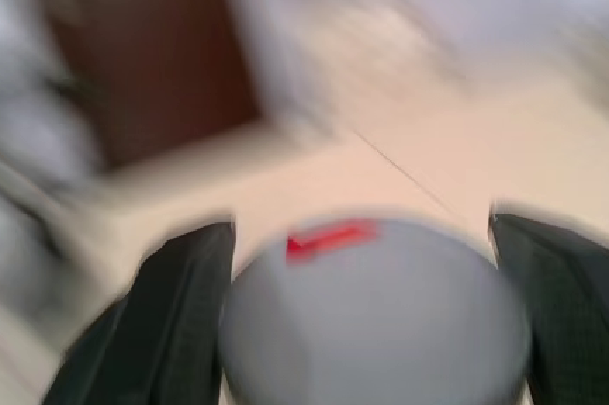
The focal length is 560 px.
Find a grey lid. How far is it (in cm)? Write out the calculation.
Position in the image: (376, 339)
Endpoints: (220, 345), (529, 345)
Size in pixels = 529 - 220 = 309 px
Real size ≈ 4.4 cm
Distance = focal length × real size / size in pixels = 560 × 4.4 / 309 = 8.0 cm
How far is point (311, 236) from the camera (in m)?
0.099
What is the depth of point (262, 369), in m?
0.075
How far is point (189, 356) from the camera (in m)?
0.068
